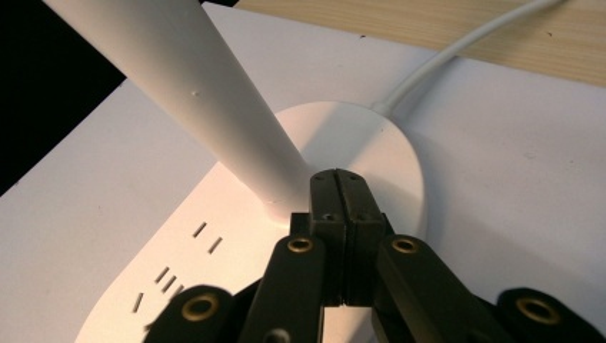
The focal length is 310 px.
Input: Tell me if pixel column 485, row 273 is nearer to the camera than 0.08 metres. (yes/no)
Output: no
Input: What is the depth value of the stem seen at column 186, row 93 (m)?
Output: ~0.069 metres
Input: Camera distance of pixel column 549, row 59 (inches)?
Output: ~6.9 inches
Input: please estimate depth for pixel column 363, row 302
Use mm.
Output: ~77 millimetres
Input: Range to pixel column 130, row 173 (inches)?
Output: ~9.0 inches
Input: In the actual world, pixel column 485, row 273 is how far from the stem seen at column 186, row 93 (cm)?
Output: ~12.1 centimetres
